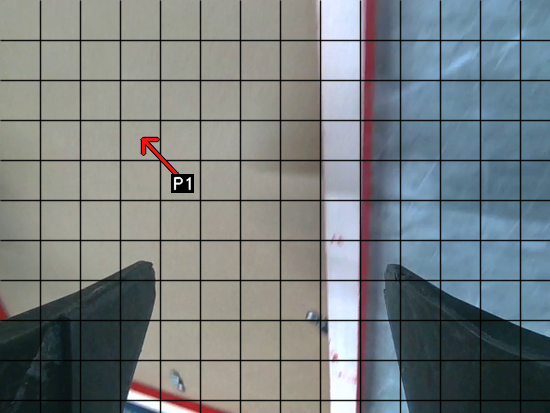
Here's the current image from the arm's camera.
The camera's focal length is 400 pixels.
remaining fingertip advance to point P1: 87 mm
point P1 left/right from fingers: 68 mm left
